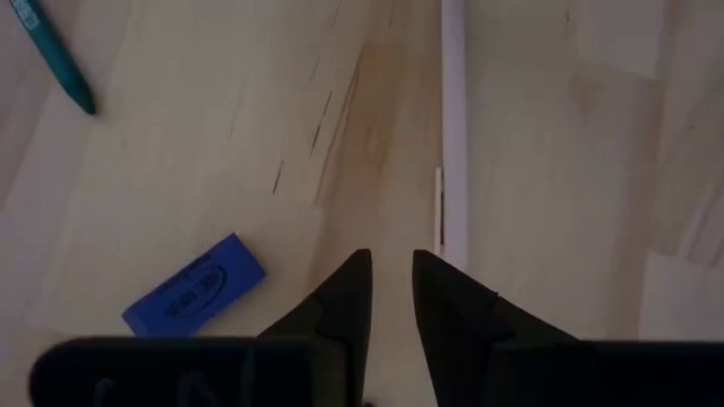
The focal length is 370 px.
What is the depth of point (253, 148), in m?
0.144
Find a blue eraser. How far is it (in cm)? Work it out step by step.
Pixel: (170, 314)
Opposite edges: (178, 273), (209, 317)
Span in pixels = √((209 - 178)² + (317 - 273)²) = 54 px
Physical span ≈ 2.0 cm
Depth = focal length · physical span / span in pixels = 370 · 2.0 / 54 = 13.7 cm
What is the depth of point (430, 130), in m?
0.153
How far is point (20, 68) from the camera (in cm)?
13.8
